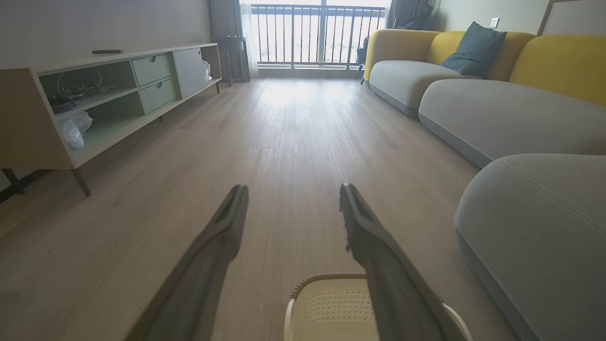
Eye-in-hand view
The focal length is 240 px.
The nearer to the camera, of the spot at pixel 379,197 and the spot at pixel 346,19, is the spot at pixel 379,197.
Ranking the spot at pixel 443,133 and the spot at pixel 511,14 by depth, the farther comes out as the spot at pixel 511,14.
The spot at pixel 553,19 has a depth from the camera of one hundred forty-five centimetres.
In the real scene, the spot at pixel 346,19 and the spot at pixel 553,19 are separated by two hundred thirty-seven centimetres, point to point.
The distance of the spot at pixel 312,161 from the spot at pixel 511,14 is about two hundred twelve centimetres.
